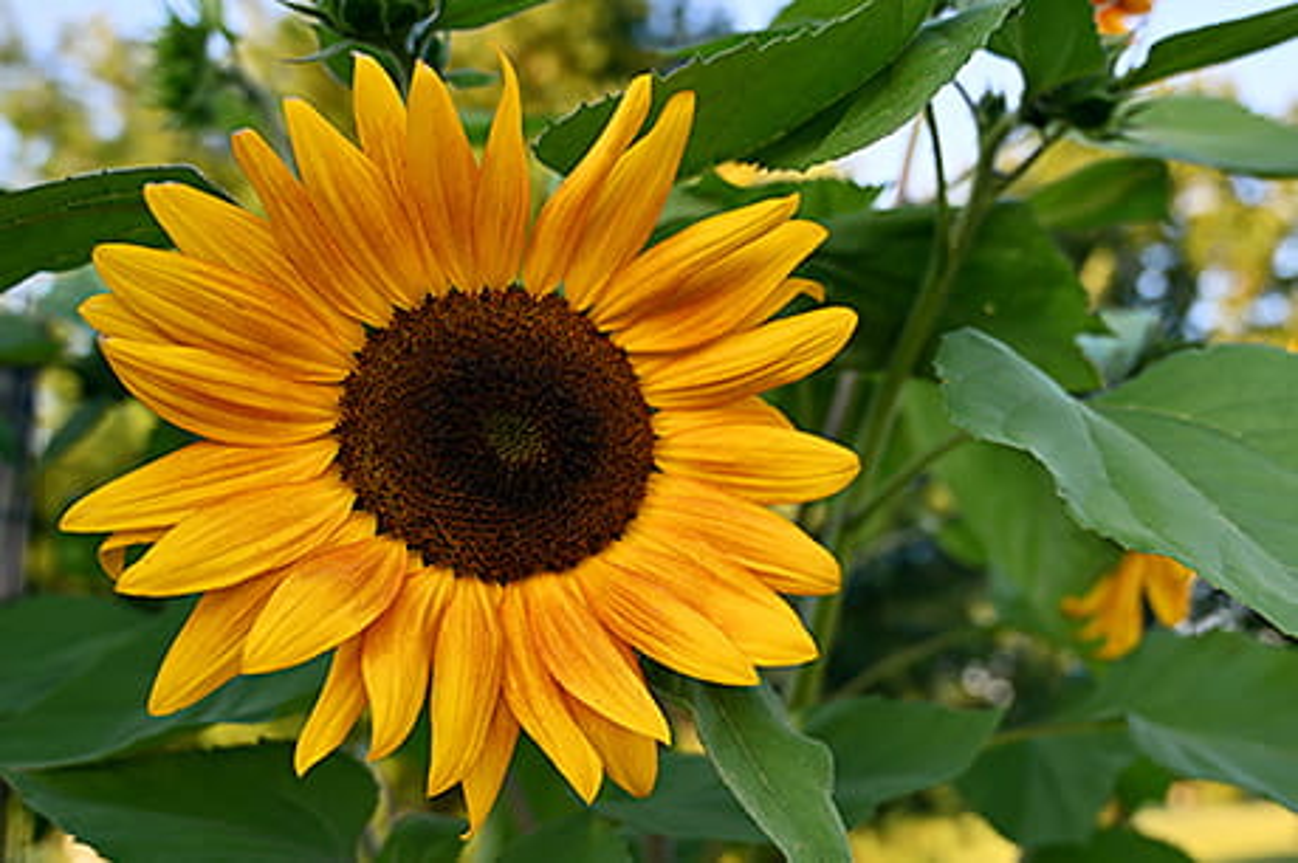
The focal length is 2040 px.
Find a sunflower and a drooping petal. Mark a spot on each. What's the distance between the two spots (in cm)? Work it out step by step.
Sunflower: pixel (469, 435), depth ≈ 42.6 cm
Drooping petal: pixel (196, 483), depth ≈ 38.4 cm
Gap in the image plane ≈ 4.9 cm
Depth gap = 42.6 - 38.4 = 4.2 cm
Straight-line distance = √(gap in the image plane² + depth gap²) = √(4.9² + 4.2²) = 6.5 cm
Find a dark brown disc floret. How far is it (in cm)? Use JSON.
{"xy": [495, 432], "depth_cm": 43.1}
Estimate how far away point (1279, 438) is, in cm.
43.9
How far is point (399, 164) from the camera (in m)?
0.39
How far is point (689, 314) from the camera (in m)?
0.41
